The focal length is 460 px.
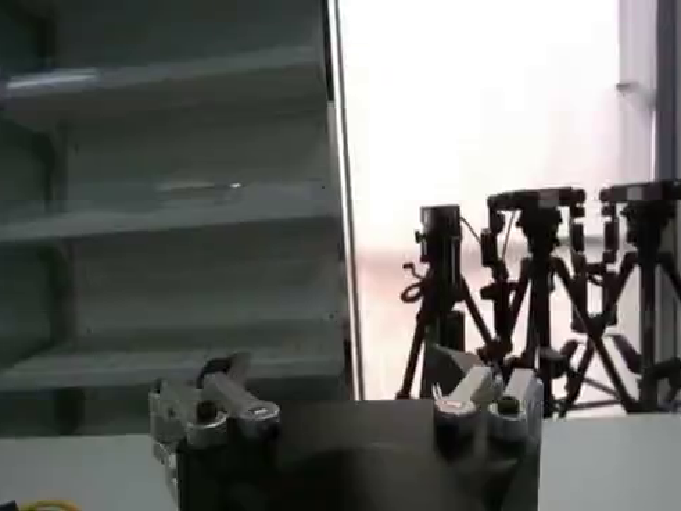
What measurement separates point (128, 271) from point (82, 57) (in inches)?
27.08

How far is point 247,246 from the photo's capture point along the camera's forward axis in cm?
140.0

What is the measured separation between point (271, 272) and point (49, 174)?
2.492ft

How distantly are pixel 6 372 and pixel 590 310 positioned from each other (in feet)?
5.15

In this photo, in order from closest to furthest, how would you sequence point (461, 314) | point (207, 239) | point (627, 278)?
point (461, 314) → point (627, 278) → point (207, 239)

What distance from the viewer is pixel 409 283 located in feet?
4.91

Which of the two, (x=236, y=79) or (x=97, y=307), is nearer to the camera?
(x=236, y=79)

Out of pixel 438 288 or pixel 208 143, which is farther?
pixel 208 143

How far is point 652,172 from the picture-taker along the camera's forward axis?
153.7 cm

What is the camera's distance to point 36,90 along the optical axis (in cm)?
109.2

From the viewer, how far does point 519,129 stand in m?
1.53

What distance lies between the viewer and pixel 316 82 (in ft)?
4.05

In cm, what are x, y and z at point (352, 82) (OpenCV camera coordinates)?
(4.0, -56.4, 151.3)

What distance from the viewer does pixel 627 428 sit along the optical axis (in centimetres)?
52.3

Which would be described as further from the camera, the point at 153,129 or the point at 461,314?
the point at 153,129

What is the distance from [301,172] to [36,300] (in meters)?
0.88

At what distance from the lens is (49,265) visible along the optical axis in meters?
1.39

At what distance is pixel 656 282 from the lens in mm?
1149

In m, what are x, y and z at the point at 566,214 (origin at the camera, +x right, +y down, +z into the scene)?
(0.603, -0.109, 1.235)

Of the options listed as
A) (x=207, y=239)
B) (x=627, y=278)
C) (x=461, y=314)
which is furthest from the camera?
(x=207, y=239)

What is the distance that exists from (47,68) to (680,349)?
1.97 m

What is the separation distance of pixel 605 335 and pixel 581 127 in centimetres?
68.2

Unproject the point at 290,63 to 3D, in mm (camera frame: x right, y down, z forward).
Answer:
(-117, -446, 1073)
